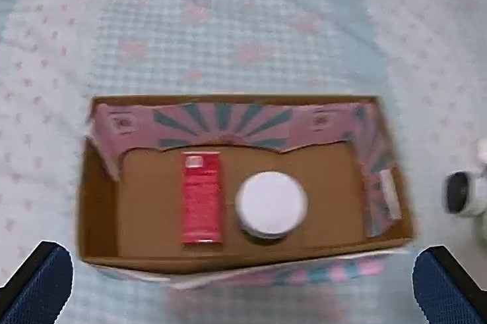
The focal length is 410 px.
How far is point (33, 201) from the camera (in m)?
0.433
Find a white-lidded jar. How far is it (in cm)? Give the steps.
Position in the image: (271, 204)
Edges: (235, 205), (307, 205)
Size in pixels = 307 - 235 = 72 px
Real size: about 7.5 cm
Distance from the camera = focal length * real size / size in pixels = 410 * 7.5 / 72 = 42.7 cm
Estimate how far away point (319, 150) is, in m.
0.493
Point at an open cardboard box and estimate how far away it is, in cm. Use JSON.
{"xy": [99, 217], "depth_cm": 38.5}
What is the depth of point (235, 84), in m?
0.542
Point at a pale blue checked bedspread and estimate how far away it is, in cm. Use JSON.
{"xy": [245, 6], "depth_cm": 62.1}
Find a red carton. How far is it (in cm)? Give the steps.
Position in the image: (202, 199)
Edges: (182, 198), (222, 198)
Size in pixels = 222 - 182 = 40 px
Real size: about 4.2 cm
Distance from the camera = focal length * real size / size in pixels = 410 * 4.2 / 40 = 43.0 cm
